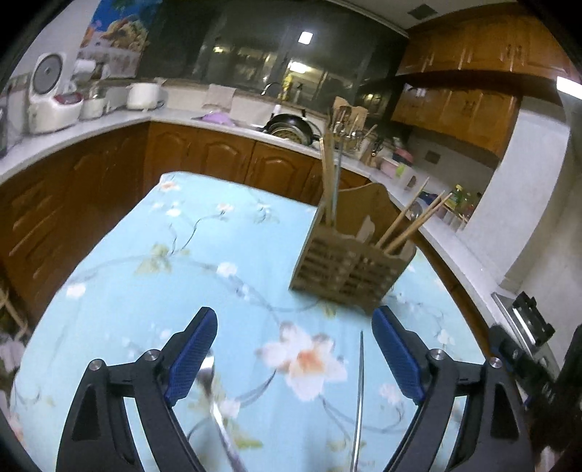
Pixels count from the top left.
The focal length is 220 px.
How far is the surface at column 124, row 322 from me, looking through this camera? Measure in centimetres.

20.2 cm or so.

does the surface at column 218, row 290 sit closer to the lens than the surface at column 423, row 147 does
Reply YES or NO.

YES

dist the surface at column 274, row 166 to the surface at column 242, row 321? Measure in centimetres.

Approximately 108.1 cm.

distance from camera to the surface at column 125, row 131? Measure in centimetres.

Approximately 80.8 cm.

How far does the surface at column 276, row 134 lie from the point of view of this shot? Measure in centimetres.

That's 129.0 cm.

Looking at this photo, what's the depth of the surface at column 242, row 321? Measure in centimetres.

I'd say 28.1 cm.

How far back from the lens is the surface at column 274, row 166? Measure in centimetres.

About 120.5 cm from the camera.

